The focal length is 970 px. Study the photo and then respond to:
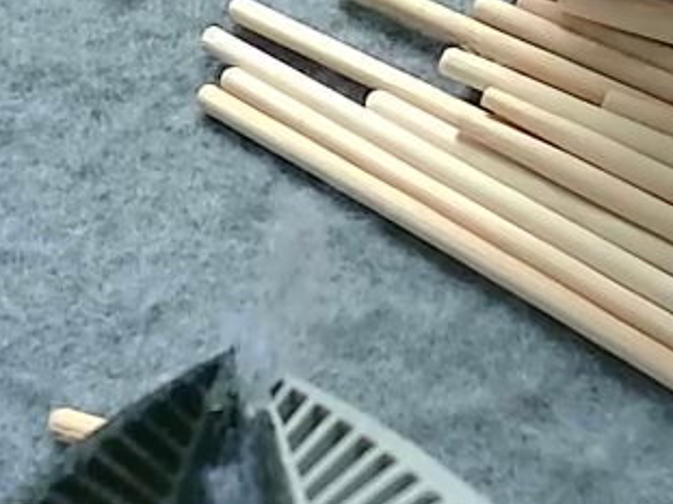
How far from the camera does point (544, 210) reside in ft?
0.586

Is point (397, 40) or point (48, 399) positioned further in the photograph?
point (397, 40)

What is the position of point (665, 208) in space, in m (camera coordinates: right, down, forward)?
(0.058, -0.008, 0.176)

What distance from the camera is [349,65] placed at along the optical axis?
0.196m

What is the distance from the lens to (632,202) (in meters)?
0.177

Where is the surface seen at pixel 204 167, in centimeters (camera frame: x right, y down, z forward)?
(-2.6, -1.7, 19.3)

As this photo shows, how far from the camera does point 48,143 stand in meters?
0.197

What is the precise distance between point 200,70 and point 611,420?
105 millimetres

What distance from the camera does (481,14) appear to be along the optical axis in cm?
19.7

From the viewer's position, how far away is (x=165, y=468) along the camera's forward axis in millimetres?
111

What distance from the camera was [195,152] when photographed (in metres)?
0.194

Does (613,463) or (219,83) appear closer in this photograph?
(613,463)

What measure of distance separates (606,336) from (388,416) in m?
0.040

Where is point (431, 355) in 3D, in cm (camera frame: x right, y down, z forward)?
(1.7, 1.9, 17.6)

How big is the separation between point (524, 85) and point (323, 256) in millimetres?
50

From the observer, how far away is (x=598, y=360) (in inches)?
6.85

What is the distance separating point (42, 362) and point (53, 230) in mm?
27

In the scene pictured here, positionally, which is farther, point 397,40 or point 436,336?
point 397,40

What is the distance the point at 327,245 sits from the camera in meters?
0.185
